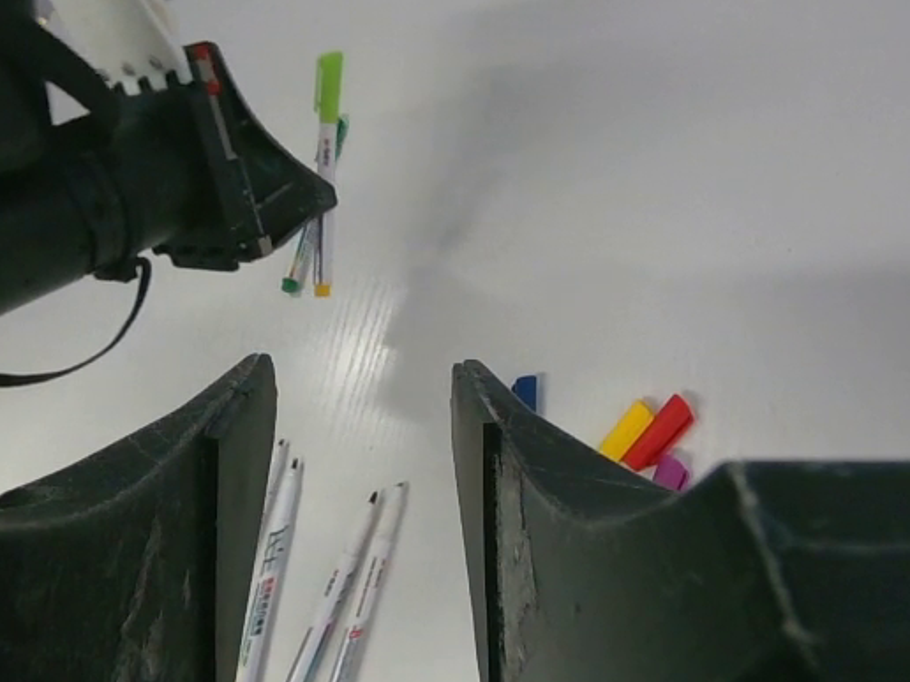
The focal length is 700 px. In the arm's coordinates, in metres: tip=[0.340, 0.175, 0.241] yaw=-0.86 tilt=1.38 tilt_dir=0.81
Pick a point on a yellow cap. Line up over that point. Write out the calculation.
Yellow cap: pixel (637, 416)
Going straight down, the gripper lands at: (595, 518)
Gap right in the image ≈ 0.027 m
Gap up in the image ≈ 0.045 m
Image right, in the arm's axes = (cos(yaw), sin(yaw)) = (cos(-0.86), sin(-0.86)) = (0.652, -0.758)
Image up, in the arm's axes = (-sin(yaw), cos(yaw)) = (0.758, 0.652)
Move = gap right * image right + gap up * image up = 0.027 * (0.652, -0.758) + 0.045 * (0.758, 0.652) = (0.052, 0.009) m
Goal = tip + move = (0.340, 0.175) + (0.052, 0.009) = (0.392, 0.184) m
Length of the move = sqrt(0.052^2 + 0.009^2) = 0.053 m
Already lined up (within 0.02 m)? 0.053 >= 0.02, so no
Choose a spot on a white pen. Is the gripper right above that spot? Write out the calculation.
White pen: pixel (316, 637)
Going straight down, the gripper lands at: (595, 518)
Gap right in the image ≈ -0.150 m
Gap up in the image ≈ -0.052 m
Image right, in the arm's axes = (cos(yaw), sin(yaw)) = (cos(-0.86), sin(-0.86)) = (0.652, -0.758)
Image up, in the arm's axes = (-sin(yaw), cos(yaw)) = (0.758, 0.652)
Move = gap right * image right + gap up * image up = -0.150 * (0.652, -0.758) + (-0.052) * (0.758, 0.652) = (-0.137, 0.080) m
Goal = tip + move = (0.340, 0.175) + (-0.137, 0.080) = (0.203, 0.255) m
Length of the move = sqrt((-0.137)^2 + 0.080^2) = 0.159 m
Lined up (within 0.02 m)? 0.159 >= 0.02, so no
